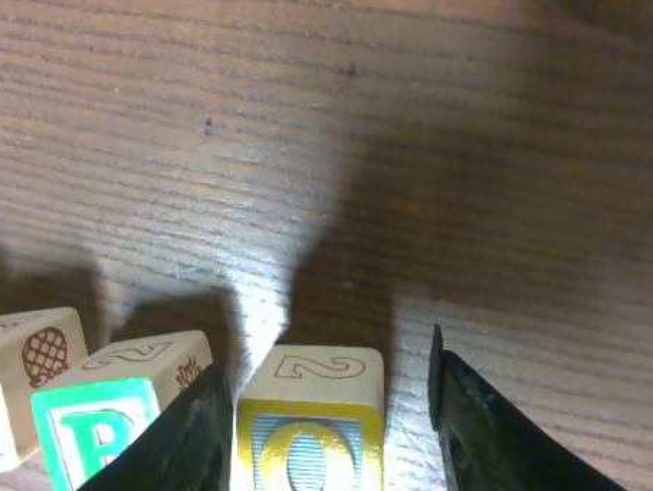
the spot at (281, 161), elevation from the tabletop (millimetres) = 0
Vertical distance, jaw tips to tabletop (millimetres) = 27
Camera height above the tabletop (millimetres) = 116
